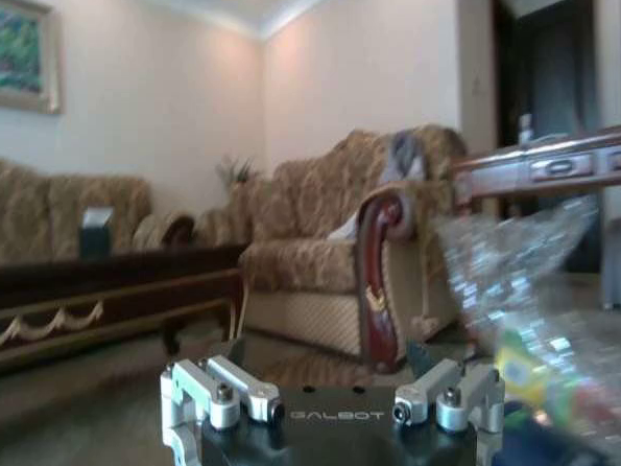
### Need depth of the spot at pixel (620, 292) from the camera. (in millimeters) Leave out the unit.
2201

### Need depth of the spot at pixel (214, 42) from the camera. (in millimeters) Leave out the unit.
3942

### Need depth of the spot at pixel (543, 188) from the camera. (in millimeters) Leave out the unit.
1371

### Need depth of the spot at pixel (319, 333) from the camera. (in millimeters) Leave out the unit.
1851

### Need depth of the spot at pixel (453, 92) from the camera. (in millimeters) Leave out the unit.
2713

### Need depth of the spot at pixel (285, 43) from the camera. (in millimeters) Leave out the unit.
4112

